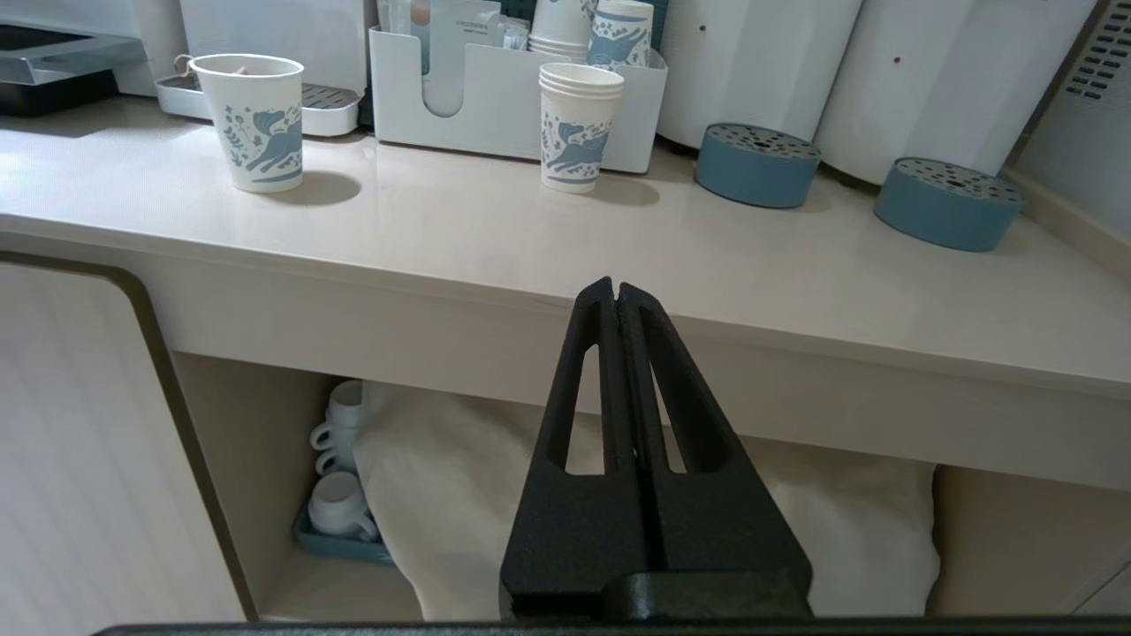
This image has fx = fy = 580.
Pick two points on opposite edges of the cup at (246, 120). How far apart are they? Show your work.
Physical size ≈ 10.6 cm
Edges: (246, 54), (246, 190)
Apparent size = 190 − 54 = 136 px
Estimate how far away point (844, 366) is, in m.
0.394
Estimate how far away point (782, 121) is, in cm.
63.0
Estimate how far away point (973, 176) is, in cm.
58.5
